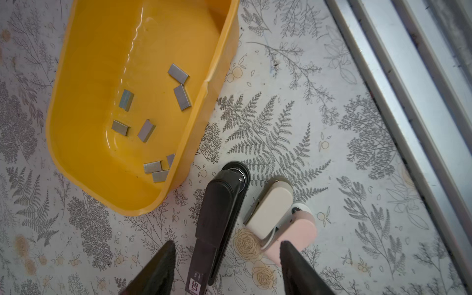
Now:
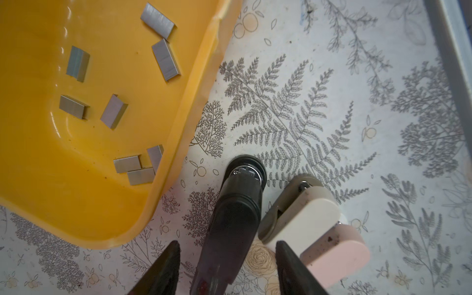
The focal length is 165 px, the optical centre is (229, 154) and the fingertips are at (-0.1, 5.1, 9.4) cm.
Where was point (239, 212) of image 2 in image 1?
[220, 190]
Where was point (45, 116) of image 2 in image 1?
[102, 134]
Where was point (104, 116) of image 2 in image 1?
[140, 133]
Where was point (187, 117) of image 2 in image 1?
[190, 133]
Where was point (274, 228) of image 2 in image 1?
[252, 214]
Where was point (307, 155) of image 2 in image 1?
[279, 162]
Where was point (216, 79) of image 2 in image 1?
[215, 108]
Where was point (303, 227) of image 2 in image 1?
[269, 210]
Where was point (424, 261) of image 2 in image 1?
[380, 250]
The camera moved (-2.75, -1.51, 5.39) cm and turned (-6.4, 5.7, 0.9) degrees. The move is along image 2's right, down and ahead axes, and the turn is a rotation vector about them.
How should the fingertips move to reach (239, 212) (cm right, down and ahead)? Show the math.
Same point in image 1: (220, 190)
Lens distortion: small
Without the rotation = (220, 190) rotated by (6.4, -5.7, -0.9) degrees = (204, 172)
Shift in y = 172 - 212 = -40 px
Pixels from centre = 172 - 154 = 18 px
Depth = (focal length × move down - pixels from centre × move ahead) / shift = (165 × (-1.51) - 18 × 5.39) / (-40) = (-249.15 - 97.02) / (-40) = -346.17 / (-40) = 8.7 cm
Right of the camera ≈ 0.5 cm
Down from the camera ≈ 2.8 cm
From the fingertips = (right, down, depth) - fingertips = (0.5, 2.8, 8.7) - (-0.1, 5.1, 9.4) = (0.6, -2.3, -0.7) cm
Between the fingers? no
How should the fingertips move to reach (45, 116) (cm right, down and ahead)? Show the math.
Same point in image 1: (102, 134)
Lens distortion: small
Without the rotation = (102, 134) rotated by (6.4, -5.7, -0.9) degrees = (70, 115)
Shift in x = 70 - 45 = 25 px
Pixels from centre = 70 - 229 = -159 px
Depth = (focal length × move right - pixels from centre × move ahead) / shift = (165 × (-2.75) - (-159) × 5.39) / 25 = (-453.75 - (-857.01)) / 25 = 403.26 / 25 = 16.1 cm
Right of the camera ≈ -18.0 cm
Down from the camera ≈ -3.5 cm
From the fingertips = (right, down, depth) - fingertips = (-18.0, -3.5, 16.1) - (-0.1, 5.1, 9.4) = (-17.9, -8.6, 6.7) cm
Between the fingers? no
